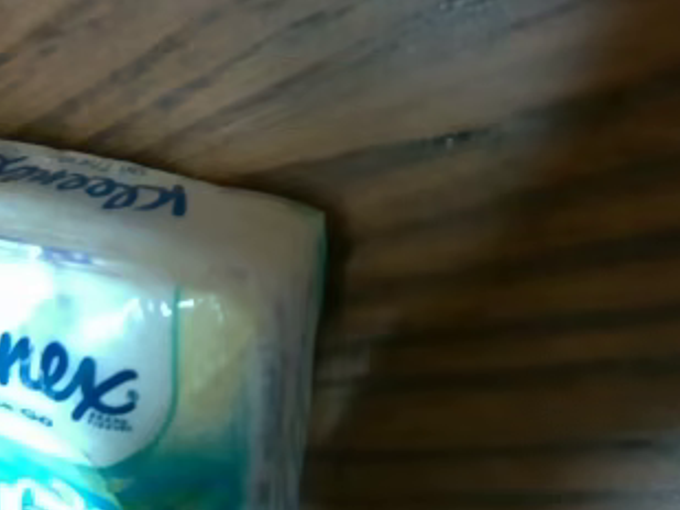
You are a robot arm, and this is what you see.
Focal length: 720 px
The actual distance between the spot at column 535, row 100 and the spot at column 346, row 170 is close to 1.9 cm.
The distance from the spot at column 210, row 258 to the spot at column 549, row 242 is 3.3 cm.
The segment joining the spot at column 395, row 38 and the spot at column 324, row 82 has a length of 0.8 cm.
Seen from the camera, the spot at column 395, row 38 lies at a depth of 6.9 cm.
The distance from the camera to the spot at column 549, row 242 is 7.3 cm.
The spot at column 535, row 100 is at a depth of 6.8 cm.
